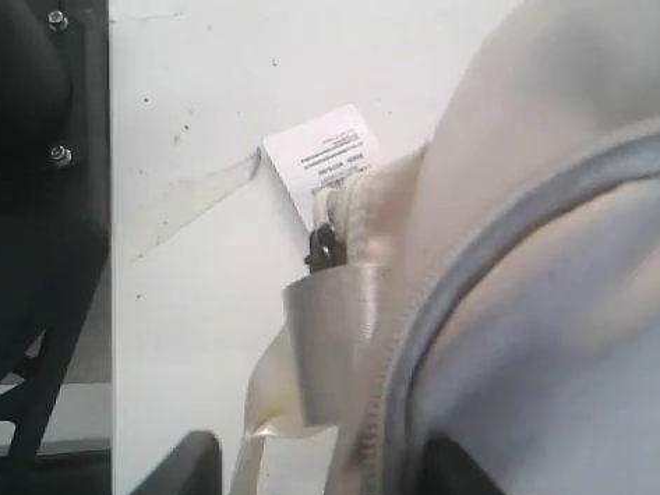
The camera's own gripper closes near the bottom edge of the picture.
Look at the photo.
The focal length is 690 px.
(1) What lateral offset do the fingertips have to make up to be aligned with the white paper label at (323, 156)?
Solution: right by 0.3 centimeters
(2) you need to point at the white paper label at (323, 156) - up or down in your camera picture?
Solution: up
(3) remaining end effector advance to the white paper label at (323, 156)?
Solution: 21.5 centimeters
